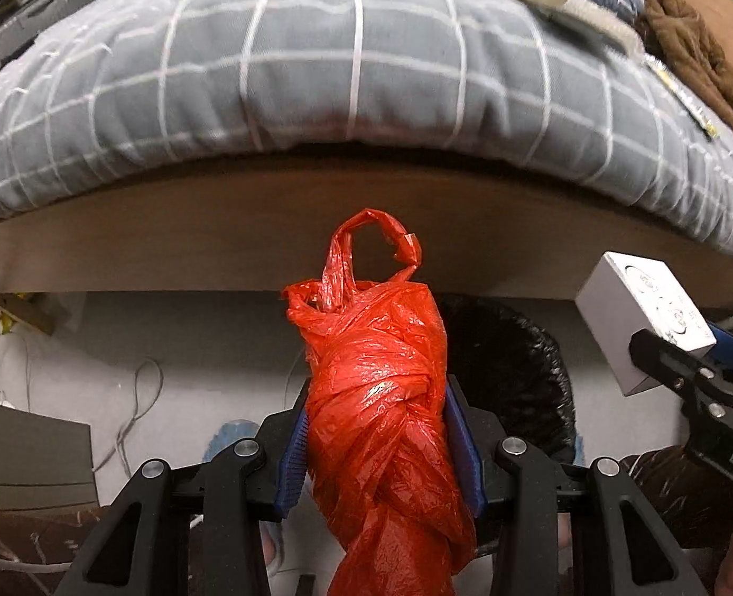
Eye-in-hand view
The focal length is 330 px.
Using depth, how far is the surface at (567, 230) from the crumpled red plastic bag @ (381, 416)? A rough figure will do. 23cm
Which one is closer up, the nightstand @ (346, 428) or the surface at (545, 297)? I can't tell, because I don't see any nightstand.
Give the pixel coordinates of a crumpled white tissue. I don't see a crumpled white tissue.
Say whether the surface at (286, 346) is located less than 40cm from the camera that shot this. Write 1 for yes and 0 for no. 0
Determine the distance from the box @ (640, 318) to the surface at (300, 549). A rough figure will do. 56cm
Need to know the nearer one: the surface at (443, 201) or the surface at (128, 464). The surface at (443, 201)
